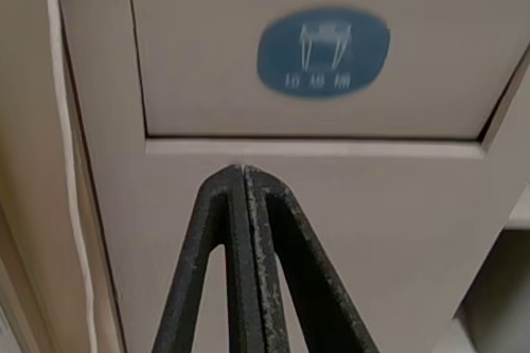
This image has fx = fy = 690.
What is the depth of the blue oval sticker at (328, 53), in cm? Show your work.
Physical size: about 10.0 cm
Edges: (258, 53), (387, 53)
Size in pixels = 387 - 258 = 129 px
Distance = focal length * physical size / size in pixels = 690 * 10.0 / 129 = 53.5 cm
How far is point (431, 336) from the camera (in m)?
0.881
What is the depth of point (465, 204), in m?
0.660
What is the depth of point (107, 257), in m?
0.754
